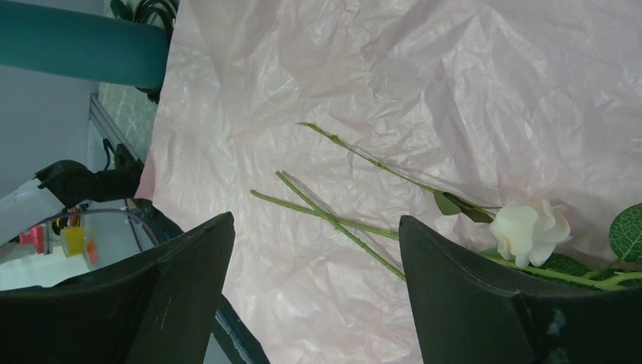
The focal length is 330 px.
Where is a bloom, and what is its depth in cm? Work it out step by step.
Position in the image: (529, 227)
Edge pixels: (527, 203), (532, 264)
Size in the image = sqrt((532 - 527)^2 + (264 - 203)^2) = 61 px
Real size ≈ 4.0 cm
Depth = focal length * real size / size in the image = 330 * 4.0 / 61 = 21.6 cm
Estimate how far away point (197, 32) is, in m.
0.43
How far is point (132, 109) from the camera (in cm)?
66.0
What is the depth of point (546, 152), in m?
0.22
